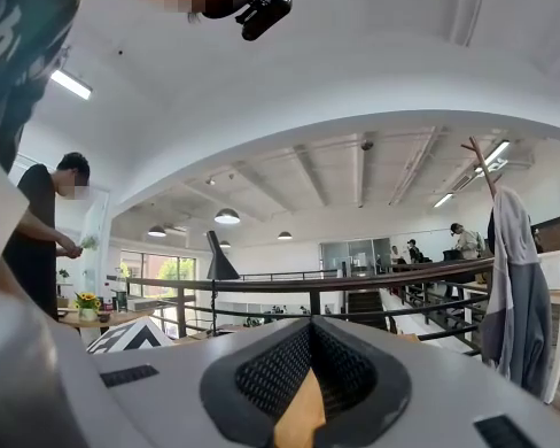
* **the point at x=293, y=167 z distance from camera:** 4286 millimeters
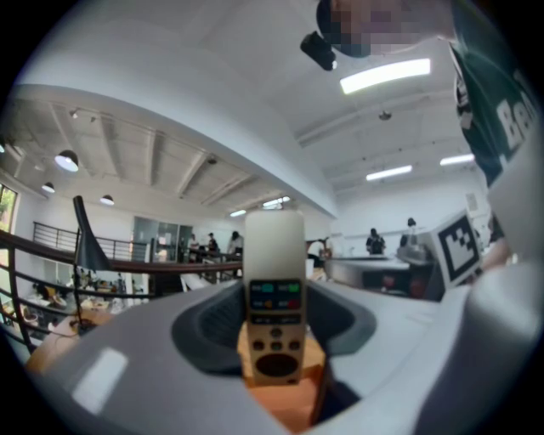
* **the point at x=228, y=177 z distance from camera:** 4262 millimeters
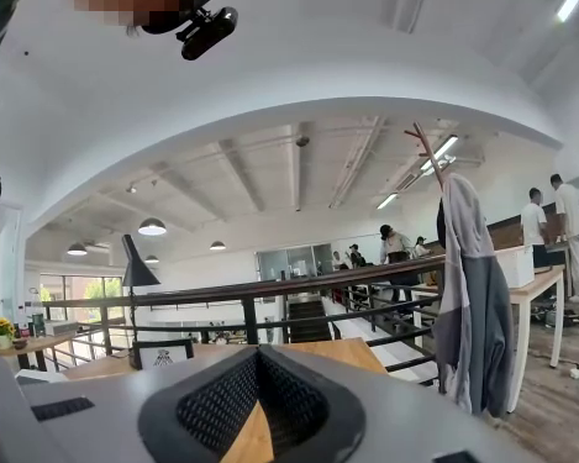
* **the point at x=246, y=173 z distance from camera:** 4451 millimeters
